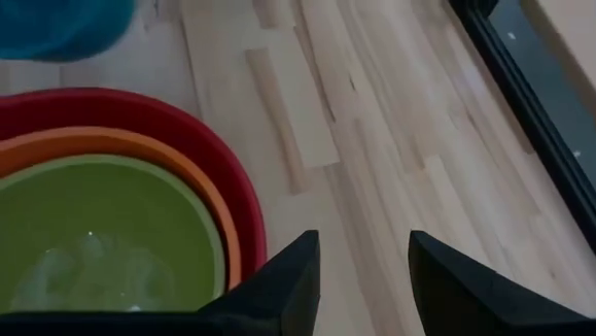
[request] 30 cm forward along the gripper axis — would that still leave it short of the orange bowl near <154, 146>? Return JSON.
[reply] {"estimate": false}
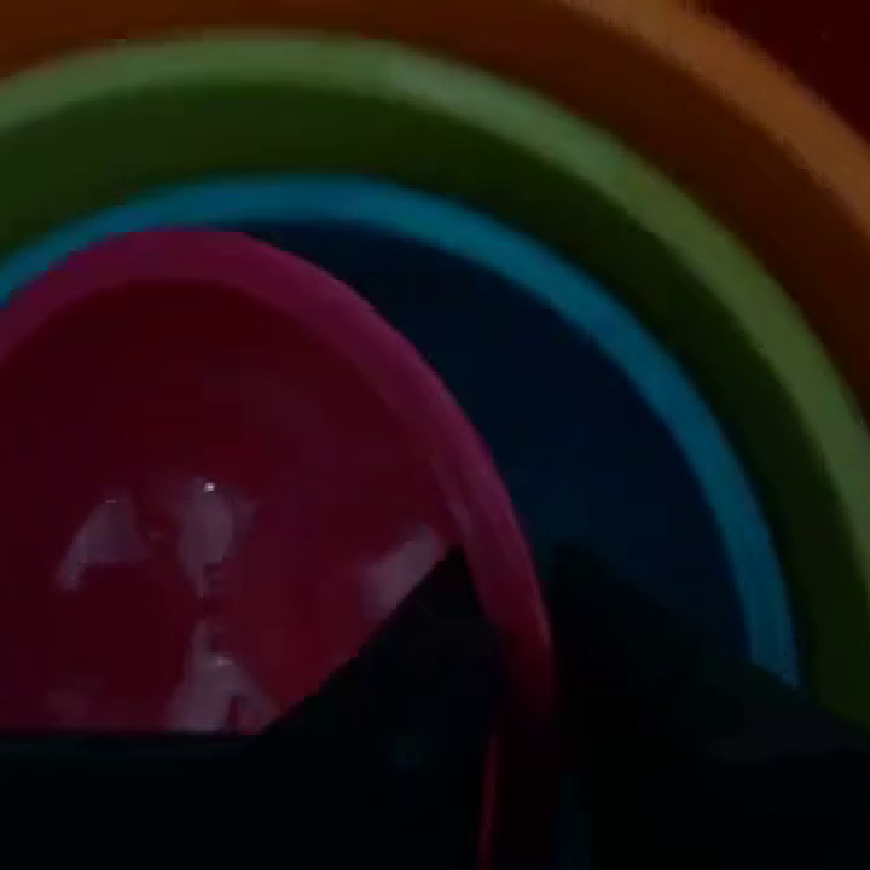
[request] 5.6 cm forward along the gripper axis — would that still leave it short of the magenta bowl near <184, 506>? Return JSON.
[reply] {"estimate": false}
